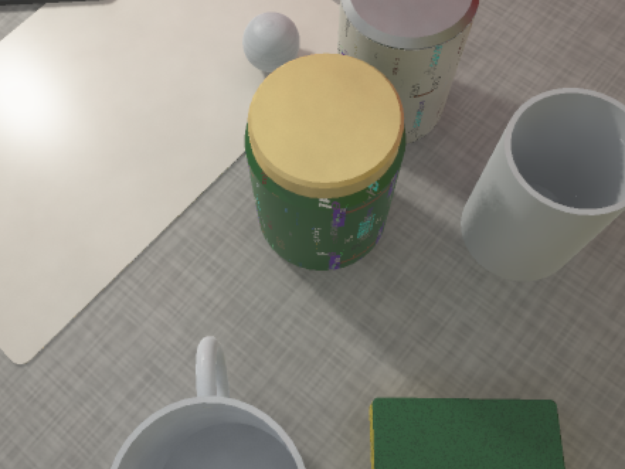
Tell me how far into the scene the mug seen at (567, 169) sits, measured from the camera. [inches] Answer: Somewhere near 15.8 inches.
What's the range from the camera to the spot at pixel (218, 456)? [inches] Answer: Its depth is about 14.5 inches.
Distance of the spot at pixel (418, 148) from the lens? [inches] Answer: That's 17.6 inches.
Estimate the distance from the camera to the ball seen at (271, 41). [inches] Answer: I'd say 17.1 inches.
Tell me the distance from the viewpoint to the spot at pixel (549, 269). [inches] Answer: About 15.6 inches.
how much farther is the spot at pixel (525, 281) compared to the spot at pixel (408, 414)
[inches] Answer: Depth difference is 2.3 inches.
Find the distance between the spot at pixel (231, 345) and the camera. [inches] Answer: Roughly 15.6 inches.
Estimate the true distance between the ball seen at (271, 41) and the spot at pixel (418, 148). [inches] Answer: Close to 4.8 inches.
